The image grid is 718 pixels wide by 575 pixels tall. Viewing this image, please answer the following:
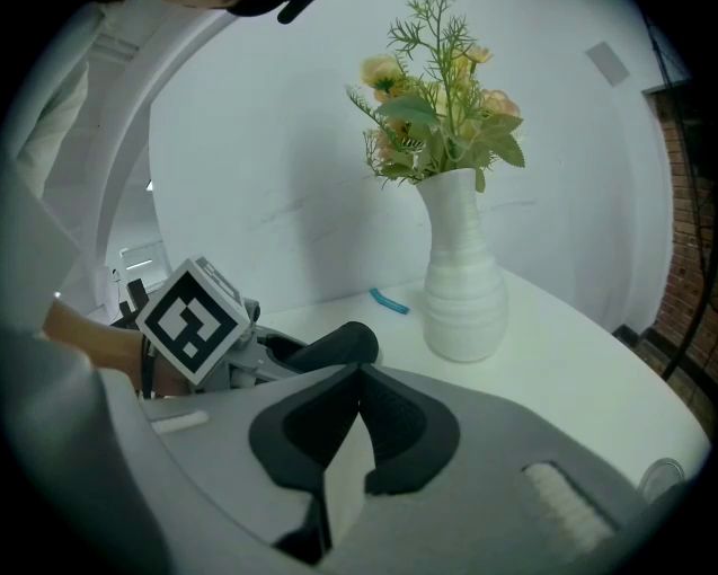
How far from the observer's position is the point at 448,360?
0.623ft

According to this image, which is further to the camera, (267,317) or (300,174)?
(267,317)

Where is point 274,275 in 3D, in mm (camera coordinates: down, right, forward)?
(-35, -257, 487)

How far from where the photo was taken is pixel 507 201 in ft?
1.07

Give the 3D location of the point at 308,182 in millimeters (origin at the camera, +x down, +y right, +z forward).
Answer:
(-267, -129, 381)

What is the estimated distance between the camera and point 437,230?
0.15 m

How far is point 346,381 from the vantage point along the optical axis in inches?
3.53

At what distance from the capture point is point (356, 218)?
400 mm

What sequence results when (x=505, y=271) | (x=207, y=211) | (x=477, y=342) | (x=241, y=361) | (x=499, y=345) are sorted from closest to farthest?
(x=241, y=361)
(x=477, y=342)
(x=499, y=345)
(x=505, y=271)
(x=207, y=211)

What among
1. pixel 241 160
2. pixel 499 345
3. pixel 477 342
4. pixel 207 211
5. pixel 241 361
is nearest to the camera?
pixel 241 361

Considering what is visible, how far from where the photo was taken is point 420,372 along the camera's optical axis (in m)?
0.19

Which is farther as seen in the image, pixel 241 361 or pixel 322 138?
pixel 322 138

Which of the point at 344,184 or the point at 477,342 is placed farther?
the point at 344,184

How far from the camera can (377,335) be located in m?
0.28

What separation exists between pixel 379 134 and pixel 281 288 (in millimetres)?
474

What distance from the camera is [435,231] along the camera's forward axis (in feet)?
0.49

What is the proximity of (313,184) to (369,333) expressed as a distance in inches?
15.03

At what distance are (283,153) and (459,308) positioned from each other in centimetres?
51.8

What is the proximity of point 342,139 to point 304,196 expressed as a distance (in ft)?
0.56

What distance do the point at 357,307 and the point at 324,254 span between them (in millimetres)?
168

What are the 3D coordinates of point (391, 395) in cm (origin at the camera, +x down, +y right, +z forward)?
(5.2, 1.6, 7.3)

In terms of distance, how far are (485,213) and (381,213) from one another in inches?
10.48

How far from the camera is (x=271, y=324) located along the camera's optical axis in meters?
0.46
